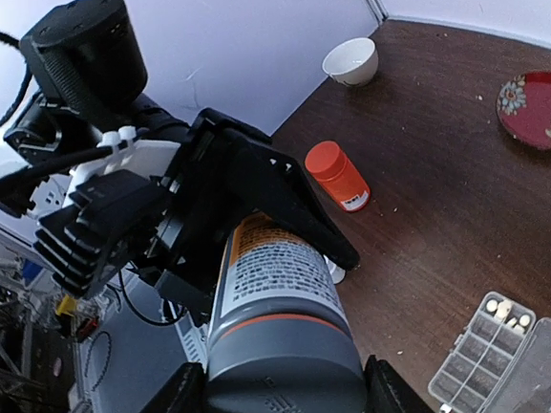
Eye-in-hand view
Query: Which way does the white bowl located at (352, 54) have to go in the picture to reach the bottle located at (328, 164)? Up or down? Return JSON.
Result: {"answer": "down"}
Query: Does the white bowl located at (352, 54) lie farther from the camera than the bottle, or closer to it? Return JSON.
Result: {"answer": "farther"}
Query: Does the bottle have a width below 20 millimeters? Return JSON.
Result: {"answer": false}
